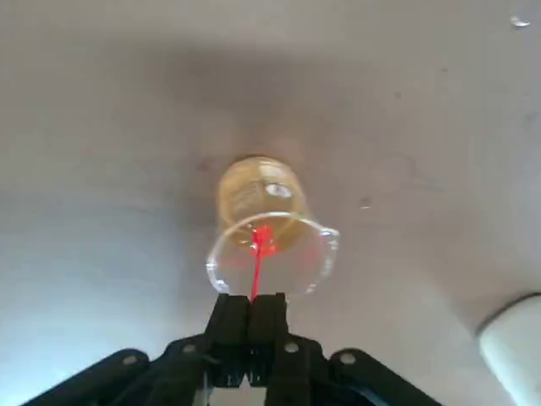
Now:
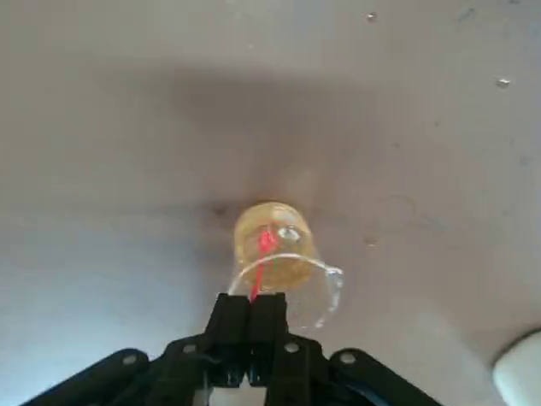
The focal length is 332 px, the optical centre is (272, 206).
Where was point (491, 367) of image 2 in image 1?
[477, 334]
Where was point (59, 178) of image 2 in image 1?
[17, 124]
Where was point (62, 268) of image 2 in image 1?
[28, 230]
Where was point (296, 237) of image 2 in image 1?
[287, 194]
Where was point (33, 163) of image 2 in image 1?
out of view
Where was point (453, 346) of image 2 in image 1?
[443, 315]
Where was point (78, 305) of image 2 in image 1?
[48, 271]
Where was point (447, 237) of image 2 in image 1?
[445, 200]
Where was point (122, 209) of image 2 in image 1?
[93, 163]
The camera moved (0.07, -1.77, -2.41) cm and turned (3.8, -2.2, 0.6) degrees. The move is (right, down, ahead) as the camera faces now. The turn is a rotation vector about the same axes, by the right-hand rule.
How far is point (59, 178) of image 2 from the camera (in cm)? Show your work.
Same point in image 1: (17, 124)
Lens distortion: small
Corrected for the turn = (17, 124) rotated by (-3.8, 2.2, -0.6) degrees = (39, 151)
Parallax in y = 151 − 178 = -27 px
Pixels from centre = 151 − 206 = -55 px
Depth = (focal length × move down − pixels from centre × move ahead) / parallax = (332 × (-1.77) − (-55) × (-2.41)) / (-27) = (-587.64 − 132.55) / (-27) = -720.19 / (-27) = 26.7 cm
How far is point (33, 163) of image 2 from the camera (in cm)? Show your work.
Same point in image 1: out of view, so can't triangulate
Estimated depth ≈ 26.6 cm
